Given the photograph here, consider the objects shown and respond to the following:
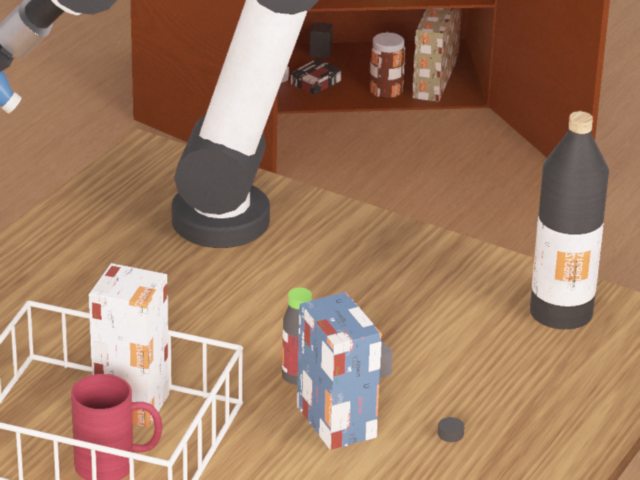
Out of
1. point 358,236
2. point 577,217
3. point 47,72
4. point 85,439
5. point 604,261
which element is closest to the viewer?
point 85,439

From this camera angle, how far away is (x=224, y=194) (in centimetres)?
313.7

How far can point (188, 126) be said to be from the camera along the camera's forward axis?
4616 millimetres

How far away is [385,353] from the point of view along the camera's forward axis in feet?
9.544

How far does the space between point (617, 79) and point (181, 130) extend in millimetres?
1005

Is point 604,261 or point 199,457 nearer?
point 199,457

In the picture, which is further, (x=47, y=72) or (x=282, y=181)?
(x=47, y=72)

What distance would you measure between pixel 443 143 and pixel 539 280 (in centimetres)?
167.8

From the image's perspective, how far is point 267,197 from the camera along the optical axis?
3.238m

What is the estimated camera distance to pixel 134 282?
9.062 feet

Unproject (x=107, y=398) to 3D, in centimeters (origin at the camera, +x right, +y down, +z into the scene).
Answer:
(-26.5, 19.7, 274.7)

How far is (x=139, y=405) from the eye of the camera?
2706mm

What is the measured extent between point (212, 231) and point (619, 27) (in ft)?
7.222

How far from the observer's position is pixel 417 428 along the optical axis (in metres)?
2.837

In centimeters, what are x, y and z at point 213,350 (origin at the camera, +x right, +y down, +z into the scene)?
(-14.3, 14.9, 296.9)

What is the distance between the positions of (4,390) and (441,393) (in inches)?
22.50

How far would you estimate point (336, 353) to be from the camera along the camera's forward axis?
2714mm
